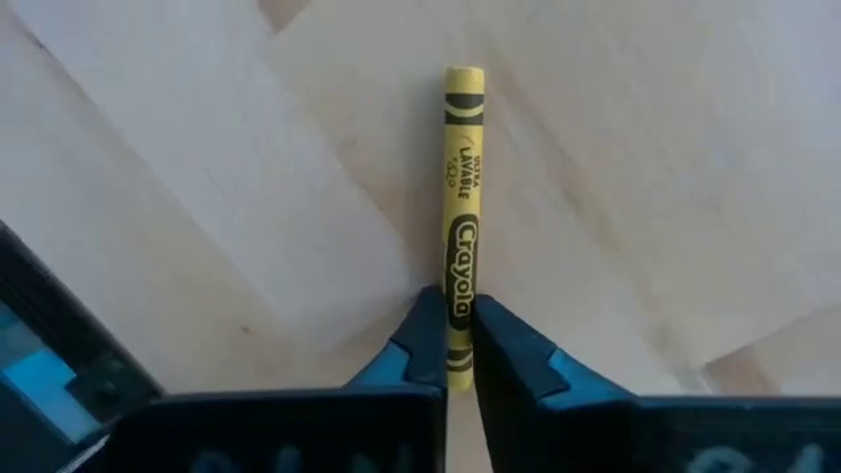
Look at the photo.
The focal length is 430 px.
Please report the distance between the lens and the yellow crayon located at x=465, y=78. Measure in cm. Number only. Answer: 8.2
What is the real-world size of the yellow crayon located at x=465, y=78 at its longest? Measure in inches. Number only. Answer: 2.9
